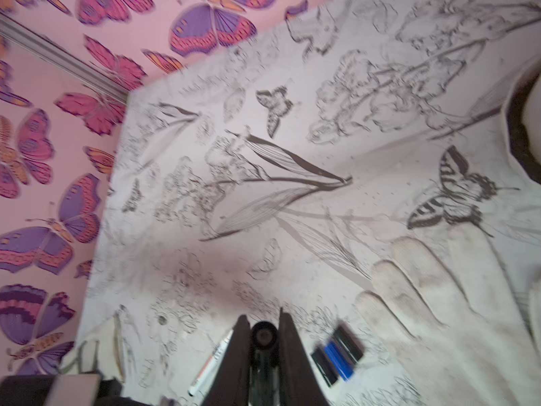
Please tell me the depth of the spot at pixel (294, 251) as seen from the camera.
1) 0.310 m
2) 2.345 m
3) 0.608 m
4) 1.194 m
1
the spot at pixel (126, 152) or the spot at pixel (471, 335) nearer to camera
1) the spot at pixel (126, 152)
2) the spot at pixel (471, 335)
2
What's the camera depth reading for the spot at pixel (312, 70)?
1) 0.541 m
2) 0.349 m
2
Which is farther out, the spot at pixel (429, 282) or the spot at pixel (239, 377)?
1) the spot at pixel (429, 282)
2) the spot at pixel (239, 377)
1
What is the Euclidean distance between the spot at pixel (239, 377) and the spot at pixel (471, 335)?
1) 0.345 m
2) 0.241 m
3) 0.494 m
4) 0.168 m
2
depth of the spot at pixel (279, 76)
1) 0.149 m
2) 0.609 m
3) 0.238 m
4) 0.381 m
4
